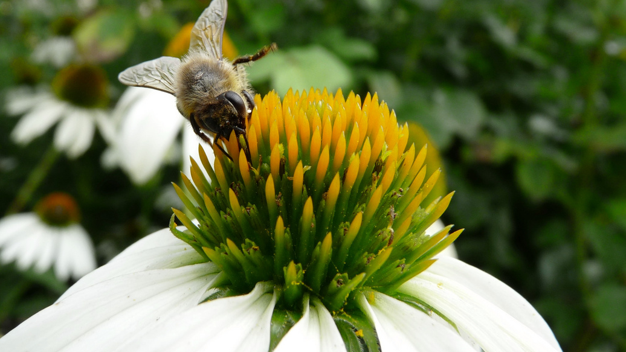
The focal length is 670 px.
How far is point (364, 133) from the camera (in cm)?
7.2
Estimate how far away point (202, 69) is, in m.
0.074
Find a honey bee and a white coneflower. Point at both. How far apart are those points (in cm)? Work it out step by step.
Honey bee: at (205, 78), depth ≈ 7.2 cm
White coneflower: at (285, 298), depth ≈ 6.5 cm
Gap in the image plane ≈ 2.4 cm
Depth gap = 7.2 − 6.5 = 0.7 cm
Straight-line distance = √(gap in the image plane² + depth gap²) = √(2.4² + 0.7²) = 2.5 cm
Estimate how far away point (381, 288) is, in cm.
6.9
